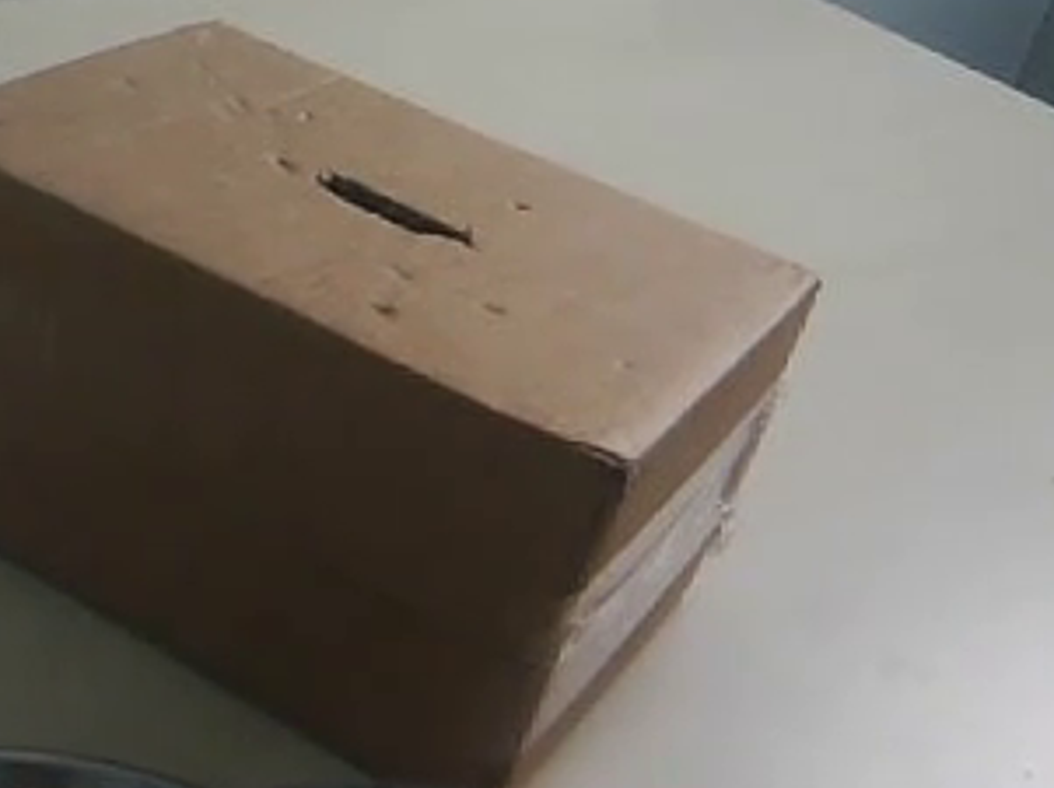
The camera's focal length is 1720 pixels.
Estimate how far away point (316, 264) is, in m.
0.39
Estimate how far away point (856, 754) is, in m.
0.46
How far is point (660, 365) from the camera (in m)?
0.39
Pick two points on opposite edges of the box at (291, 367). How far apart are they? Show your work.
Actual span ≈ 16.4 cm
Endpoints: (172, 649), (403, 104)
Apparent span = √((403 − 172)² + (649 − 104)²) = 592 px
